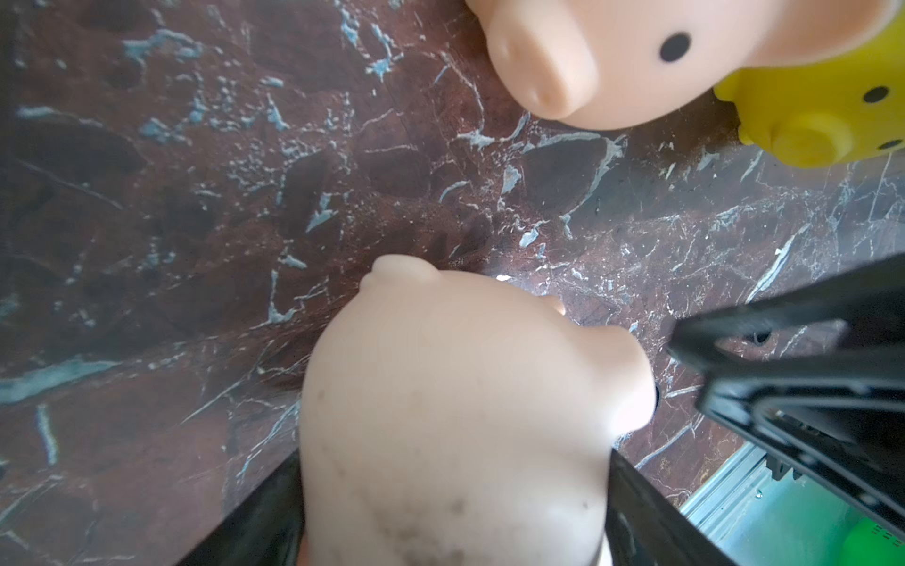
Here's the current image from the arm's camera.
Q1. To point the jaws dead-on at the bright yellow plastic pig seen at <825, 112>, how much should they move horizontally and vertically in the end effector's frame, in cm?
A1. Shift 19.5 cm right and 8.7 cm up.

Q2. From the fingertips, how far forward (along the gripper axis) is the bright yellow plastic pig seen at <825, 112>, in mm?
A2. Estimated 122 mm.

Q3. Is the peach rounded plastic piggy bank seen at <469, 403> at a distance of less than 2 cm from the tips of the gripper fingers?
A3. No.

